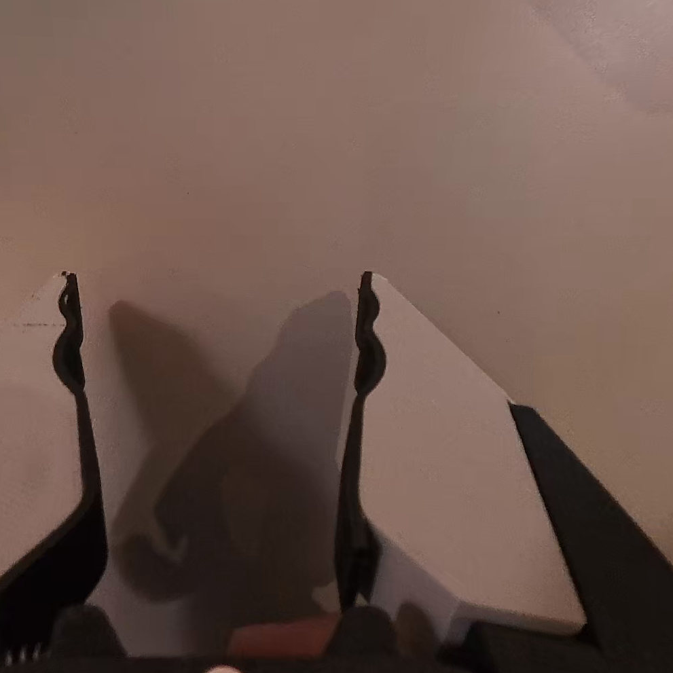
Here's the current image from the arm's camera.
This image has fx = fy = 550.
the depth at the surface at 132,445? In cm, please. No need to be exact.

14

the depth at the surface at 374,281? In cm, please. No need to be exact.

13

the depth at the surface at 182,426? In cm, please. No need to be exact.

15

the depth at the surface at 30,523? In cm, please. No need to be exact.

6

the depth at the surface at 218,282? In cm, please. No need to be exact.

16

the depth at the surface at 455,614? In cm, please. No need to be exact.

7

